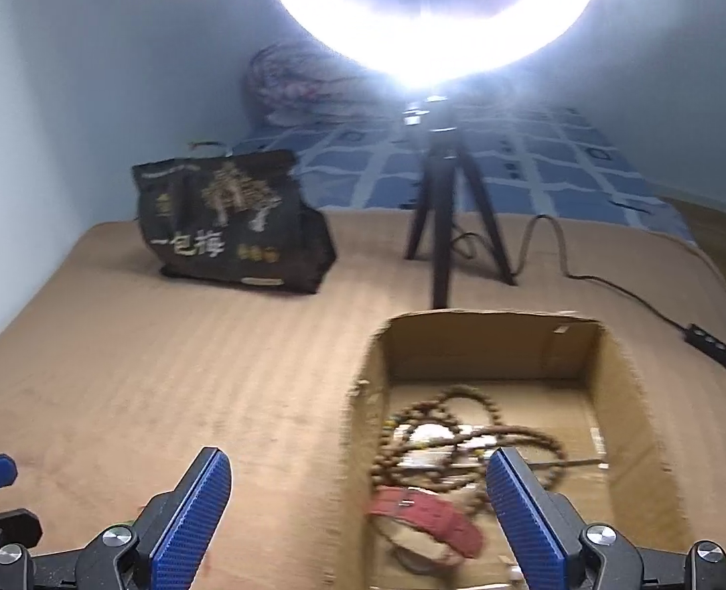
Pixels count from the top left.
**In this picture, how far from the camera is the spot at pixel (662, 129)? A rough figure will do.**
1210 mm.

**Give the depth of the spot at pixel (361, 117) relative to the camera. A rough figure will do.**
1047 mm.

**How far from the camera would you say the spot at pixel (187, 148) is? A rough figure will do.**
864 mm.

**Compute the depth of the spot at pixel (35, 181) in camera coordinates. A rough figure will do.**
485 mm.

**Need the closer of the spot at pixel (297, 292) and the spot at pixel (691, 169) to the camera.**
The spot at pixel (297, 292).

